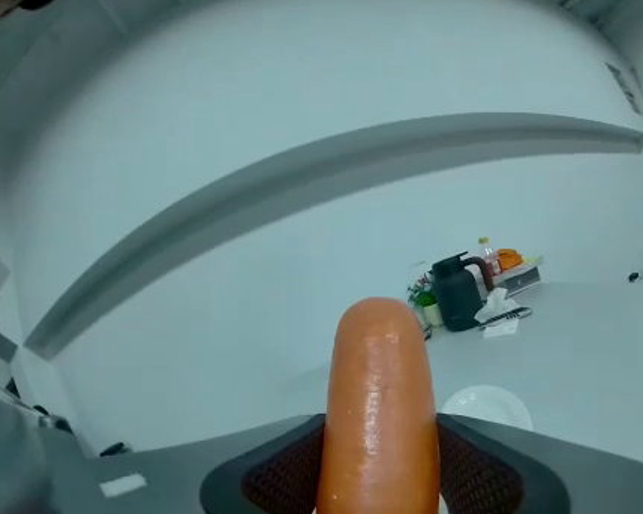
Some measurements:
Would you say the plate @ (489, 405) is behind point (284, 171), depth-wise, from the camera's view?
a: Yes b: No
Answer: b
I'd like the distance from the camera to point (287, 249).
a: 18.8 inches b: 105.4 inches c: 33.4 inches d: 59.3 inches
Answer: c
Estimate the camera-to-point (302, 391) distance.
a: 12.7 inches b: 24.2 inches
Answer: b
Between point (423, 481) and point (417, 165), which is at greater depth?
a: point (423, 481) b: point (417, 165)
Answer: b
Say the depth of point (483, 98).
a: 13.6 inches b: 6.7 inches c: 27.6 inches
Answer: c
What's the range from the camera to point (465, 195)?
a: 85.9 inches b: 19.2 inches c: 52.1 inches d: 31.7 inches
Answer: d
